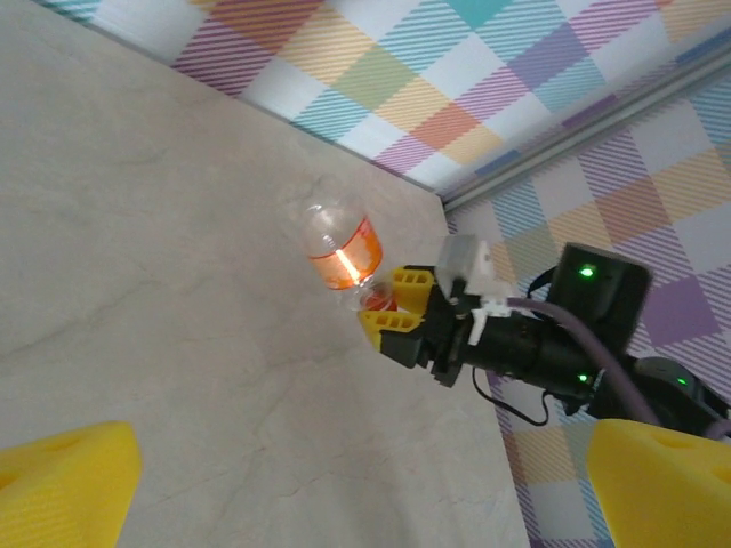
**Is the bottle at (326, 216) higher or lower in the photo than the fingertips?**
Higher.

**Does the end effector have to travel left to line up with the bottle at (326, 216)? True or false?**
True.

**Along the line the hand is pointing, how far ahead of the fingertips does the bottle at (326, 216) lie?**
0.258m.

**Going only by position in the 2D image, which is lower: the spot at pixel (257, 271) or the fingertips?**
The fingertips.

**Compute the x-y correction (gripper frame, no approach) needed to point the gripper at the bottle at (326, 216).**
Left by 0.025m and down by 0.037m.

